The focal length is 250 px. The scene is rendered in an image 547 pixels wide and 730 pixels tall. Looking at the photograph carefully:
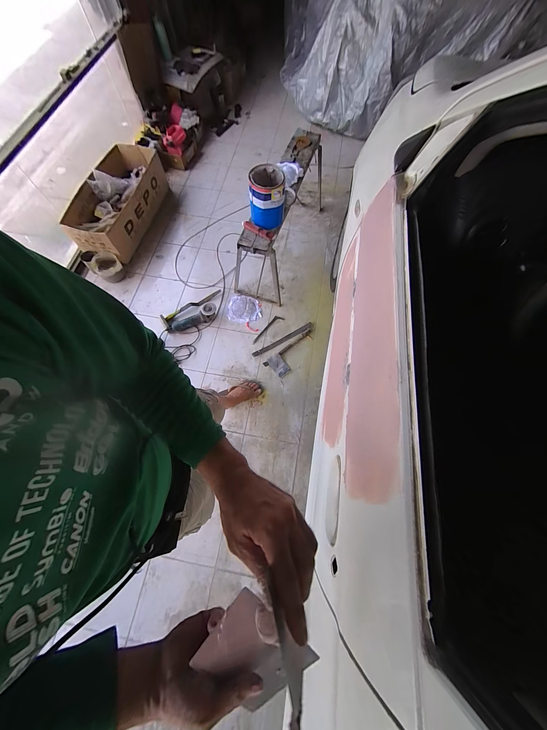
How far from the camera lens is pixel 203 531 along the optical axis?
1224 mm

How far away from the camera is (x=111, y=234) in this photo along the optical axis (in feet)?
5.701

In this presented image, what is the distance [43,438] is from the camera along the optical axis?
19.0 centimetres

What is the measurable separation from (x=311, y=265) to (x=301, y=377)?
892 mm

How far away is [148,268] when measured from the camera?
184.3 cm

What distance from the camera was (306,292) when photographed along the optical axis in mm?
1711

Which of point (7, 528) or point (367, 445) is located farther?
point (367, 445)

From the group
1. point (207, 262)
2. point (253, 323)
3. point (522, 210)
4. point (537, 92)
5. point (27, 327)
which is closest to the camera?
point (27, 327)

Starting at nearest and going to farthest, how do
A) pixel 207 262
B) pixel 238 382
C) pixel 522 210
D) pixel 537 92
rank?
pixel 537 92 → pixel 522 210 → pixel 238 382 → pixel 207 262

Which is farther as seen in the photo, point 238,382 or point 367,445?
point 238,382

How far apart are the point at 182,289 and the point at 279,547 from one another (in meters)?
1.814

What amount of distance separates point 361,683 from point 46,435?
1.392m

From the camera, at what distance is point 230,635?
289 millimetres

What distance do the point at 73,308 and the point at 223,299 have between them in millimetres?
1552

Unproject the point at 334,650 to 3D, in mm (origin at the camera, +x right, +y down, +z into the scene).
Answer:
(256, 1189, 1025)

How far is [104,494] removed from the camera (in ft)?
0.889

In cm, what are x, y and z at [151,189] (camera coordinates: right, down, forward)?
(-97.2, -140.5, 196.9)

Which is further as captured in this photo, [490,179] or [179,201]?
[179,201]

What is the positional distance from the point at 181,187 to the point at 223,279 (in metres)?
1.227

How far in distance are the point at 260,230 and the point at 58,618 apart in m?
1.389

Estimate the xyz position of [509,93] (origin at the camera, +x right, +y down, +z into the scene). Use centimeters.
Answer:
(38.4, -44.1, 40.1)

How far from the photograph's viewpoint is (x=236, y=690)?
0.898 ft

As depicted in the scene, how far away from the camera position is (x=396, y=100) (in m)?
1.073
